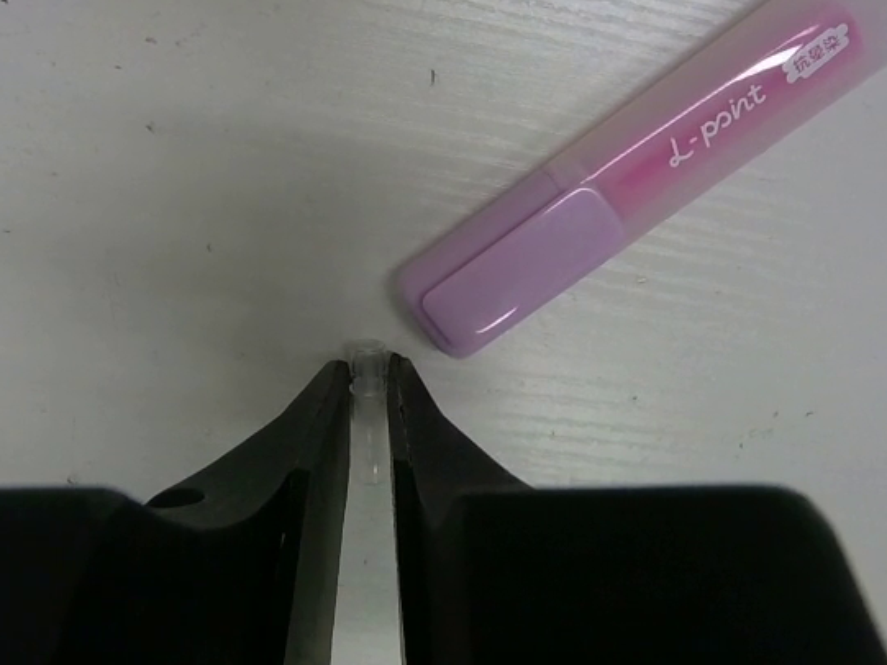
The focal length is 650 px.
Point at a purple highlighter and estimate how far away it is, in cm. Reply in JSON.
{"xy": [840, 23], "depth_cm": 11.9}
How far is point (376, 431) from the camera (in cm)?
15.5
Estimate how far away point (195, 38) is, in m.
0.130
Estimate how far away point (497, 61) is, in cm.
13.1
